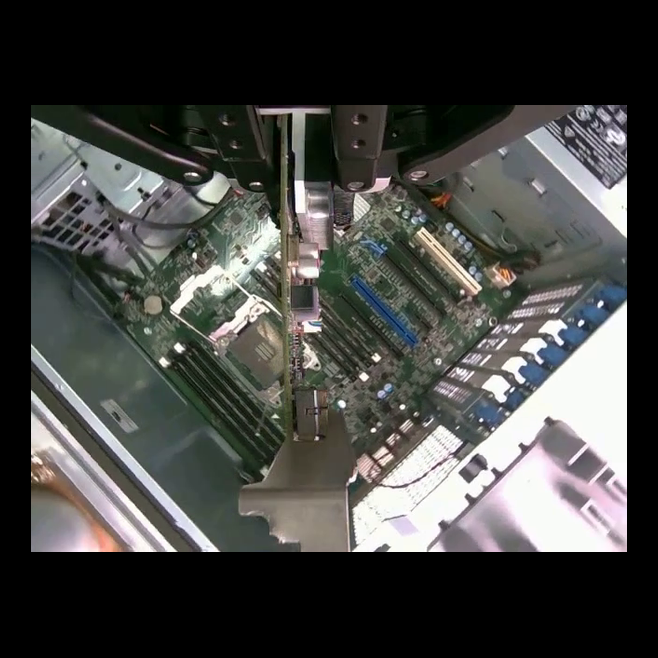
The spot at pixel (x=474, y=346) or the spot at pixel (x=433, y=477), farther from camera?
The spot at pixel (x=474, y=346)

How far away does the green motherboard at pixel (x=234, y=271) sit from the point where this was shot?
14.9 inches

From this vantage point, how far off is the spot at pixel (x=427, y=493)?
9.0 inches

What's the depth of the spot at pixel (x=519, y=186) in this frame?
10.9 inches

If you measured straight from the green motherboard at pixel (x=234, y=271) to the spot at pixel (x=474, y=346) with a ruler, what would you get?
10.2 inches

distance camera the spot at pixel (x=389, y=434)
14.5 inches

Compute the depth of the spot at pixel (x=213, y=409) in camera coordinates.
14.6 inches

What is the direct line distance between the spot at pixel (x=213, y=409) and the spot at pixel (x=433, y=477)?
8.9 inches

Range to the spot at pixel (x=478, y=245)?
14.7 inches

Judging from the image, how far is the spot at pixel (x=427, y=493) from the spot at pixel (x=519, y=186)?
9.1 inches

